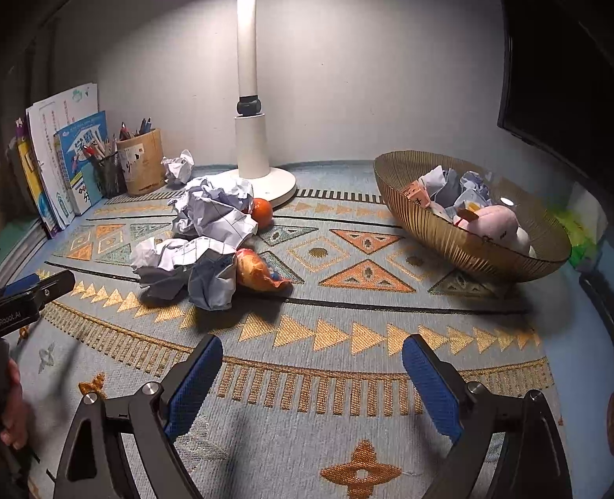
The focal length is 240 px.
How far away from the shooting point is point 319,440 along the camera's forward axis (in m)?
0.106

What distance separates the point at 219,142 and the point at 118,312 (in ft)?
1.166

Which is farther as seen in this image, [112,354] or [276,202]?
[276,202]

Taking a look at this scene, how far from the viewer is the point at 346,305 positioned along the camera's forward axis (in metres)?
0.189

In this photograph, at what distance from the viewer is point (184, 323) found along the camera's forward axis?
17.1 cm

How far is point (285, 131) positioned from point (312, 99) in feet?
0.247

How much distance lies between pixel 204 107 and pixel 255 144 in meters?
0.164

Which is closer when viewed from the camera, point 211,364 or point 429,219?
point 211,364

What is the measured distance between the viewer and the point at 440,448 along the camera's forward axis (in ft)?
0.303

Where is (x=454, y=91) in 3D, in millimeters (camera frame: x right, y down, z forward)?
(247, -279, 291)

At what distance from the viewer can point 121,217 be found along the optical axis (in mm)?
328

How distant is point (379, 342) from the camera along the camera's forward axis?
0.526ft

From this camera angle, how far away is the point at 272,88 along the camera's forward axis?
1.128ft

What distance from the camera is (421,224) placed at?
0.186 m

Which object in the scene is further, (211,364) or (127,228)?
(127,228)

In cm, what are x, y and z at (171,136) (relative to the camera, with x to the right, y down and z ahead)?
(-27.9, -23.9, 40.6)

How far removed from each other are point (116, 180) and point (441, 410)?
2.037ft
